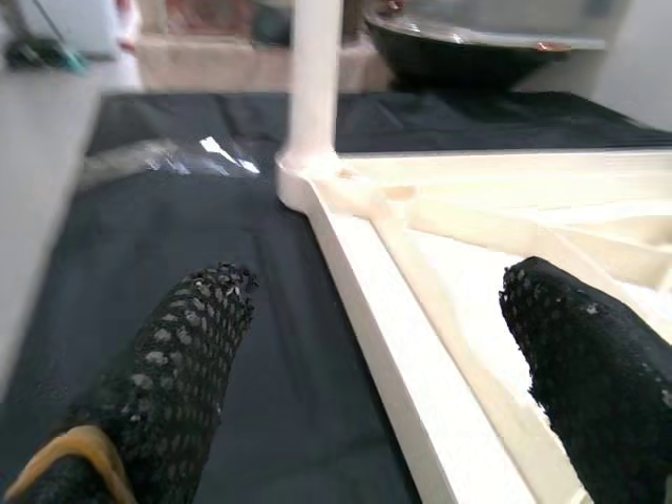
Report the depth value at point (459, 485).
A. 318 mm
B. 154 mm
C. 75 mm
B

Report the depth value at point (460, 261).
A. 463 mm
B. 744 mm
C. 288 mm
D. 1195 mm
C

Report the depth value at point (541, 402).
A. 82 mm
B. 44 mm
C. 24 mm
A

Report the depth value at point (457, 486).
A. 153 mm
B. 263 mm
A

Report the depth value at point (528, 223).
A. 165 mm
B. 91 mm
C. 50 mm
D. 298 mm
D

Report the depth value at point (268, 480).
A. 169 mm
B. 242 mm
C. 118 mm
A

